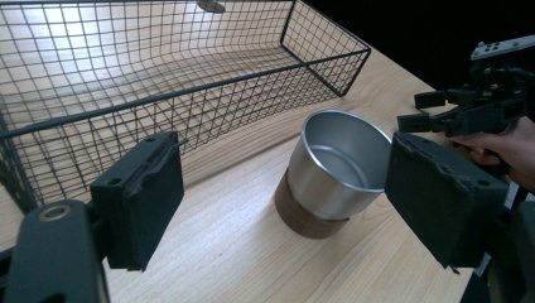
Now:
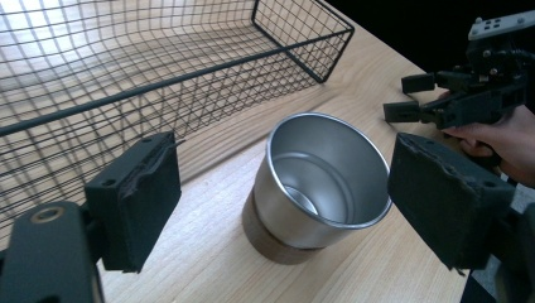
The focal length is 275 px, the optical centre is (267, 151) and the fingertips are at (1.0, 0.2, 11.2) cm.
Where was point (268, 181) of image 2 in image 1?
[304, 160]
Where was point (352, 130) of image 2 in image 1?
[370, 126]
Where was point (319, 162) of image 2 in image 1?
[340, 154]
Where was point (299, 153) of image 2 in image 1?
[324, 146]
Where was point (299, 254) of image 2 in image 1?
[324, 225]
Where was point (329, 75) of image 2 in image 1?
[348, 89]
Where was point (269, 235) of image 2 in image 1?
[300, 208]
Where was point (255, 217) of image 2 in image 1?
[288, 195]
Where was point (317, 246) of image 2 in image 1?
[340, 216]
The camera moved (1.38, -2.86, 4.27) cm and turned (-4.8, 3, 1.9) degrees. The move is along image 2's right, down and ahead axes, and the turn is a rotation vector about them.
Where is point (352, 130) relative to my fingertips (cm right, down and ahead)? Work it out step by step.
In image 1: (370, 126)
Lens distortion: small
Corrected for the turn = (370, 126) rotated by (4.8, -3, -1.9) degrees = (354, 100)
Parallax in y = 100 − 130 = -30 px
Pixels from centre = 100 − 151 = -51 px
Depth = (focal length × move down − pixels from centre × move ahead) ÷ parallax = (275 × (-2.86) − (-51) × 4.27) ÷ (-30) = (-786.5 − (-217.77)) ÷ (-30) = -568.73 ÷ (-30) = 19.0 cm
Right of the camera = (x − centre x) × depth ÷ focal length = (352 − 267) × 19.0 ÷ 275 = 5.9 cm
Down from the camera = (y − centre y) × depth ÷ focal length = (130 − 151) × 19.0 ÷ 275 = -1.5 cm
Offset = (right, down, depth) − fingertips = (5.9, -1.5, 19.0) − (1.0, 0.2, 11.2) = (4.9, -1.7, 7.8) cm
Between the fingers? no
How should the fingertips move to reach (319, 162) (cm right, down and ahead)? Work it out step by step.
In image 1: (340, 154)
Lens distortion: small
Corrected for the turn = (340, 154) rotated by (4.8, -3, -1.9) degrees = (325, 129)
Parallax in y = 129 − 162 = -33 px
Pixels from centre = 129 − 151 = -22 px
Depth = (focal length × move down − pixels from centre × move ahead) ÷ parallax = (275 × (-2.86) − (-22) × 4.27) ÷ (-33) = (-786.5 − (-93.94)) ÷ (-33) = -692.56 ÷ (-33) = 21.0 cm
Right of the camera = (x − centre x) × depth ÷ focal length = (319 − 267) × 21.0 ÷ 275 = 4.0 cm
Down from the camera = (y − centre y) × depth ÷ focal length = (162 − 151) × 21.0 ÷ 275 = 0.8 cm
Offset = (right, down, depth) − fingertips = (4.0, 0.8, 21.0) − (1.0, 0.2, 11.2) = (3.0, 0.6, 9.8) cm
Between the fingers? no
